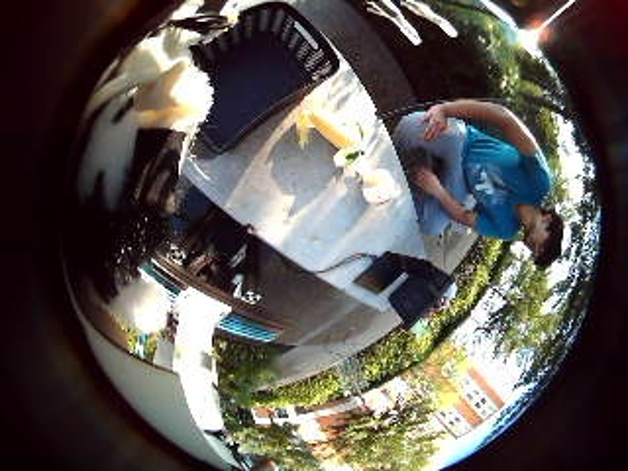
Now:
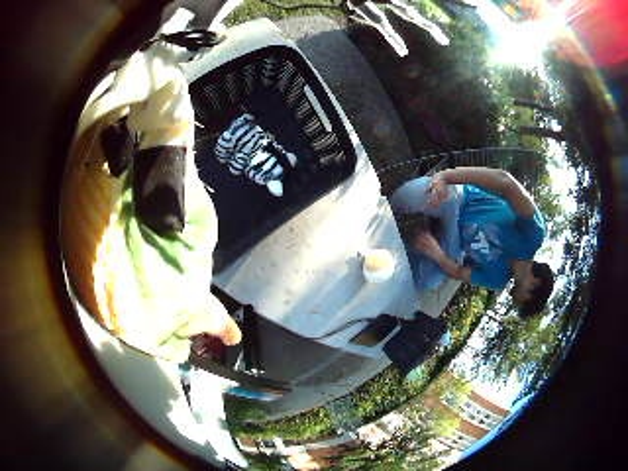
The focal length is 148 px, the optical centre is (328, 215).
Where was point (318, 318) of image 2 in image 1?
[320, 247]
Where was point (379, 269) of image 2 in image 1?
[378, 184]
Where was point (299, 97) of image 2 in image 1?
[290, 31]
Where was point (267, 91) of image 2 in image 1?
[264, 33]
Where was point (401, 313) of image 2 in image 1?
[405, 253]
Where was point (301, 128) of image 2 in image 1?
[292, 52]
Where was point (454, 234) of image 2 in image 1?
[457, 175]
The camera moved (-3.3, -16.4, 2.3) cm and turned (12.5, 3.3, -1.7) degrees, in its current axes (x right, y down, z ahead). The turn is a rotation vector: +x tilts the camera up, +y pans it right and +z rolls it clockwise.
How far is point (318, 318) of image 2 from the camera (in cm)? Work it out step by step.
In image 1: (320, 247)
Lens distortion: too large to triangulate
Depth by eye ≈ 50.9 cm
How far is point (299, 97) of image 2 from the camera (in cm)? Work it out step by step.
In image 1: (290, 31)
Lens distortion: too large to triangulate
Depth by eye ≈ 25.8 cm
